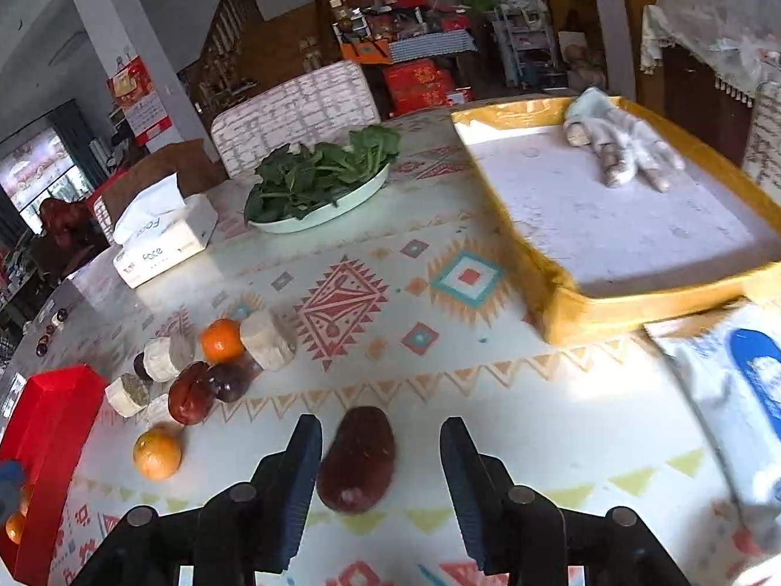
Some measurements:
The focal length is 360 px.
- If this image were projected onto a thin screen and watched from in front of the screen, would the dark fruit at (355, 471) appear to the left or right of the orange at (156, 455)?
- right
- Which way should the wrist shift in the image, right or left, to go from hovering above the dark fruit at (355, 471) to hovering above the orange at (156, 455)?
- left
- To centre the tissue box at (187, 235) in view, should the wrist camera pan left or right?
- left
- Scanning the photo from its right edge to its left, does the centre come before or after the yellow tray at (569, 316)?
- after
